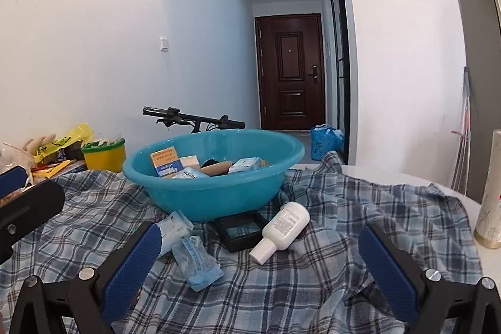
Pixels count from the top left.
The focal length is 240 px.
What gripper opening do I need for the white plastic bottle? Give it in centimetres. 3.9
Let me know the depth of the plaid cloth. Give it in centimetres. 20.6
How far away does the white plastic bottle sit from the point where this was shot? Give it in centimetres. 27.2
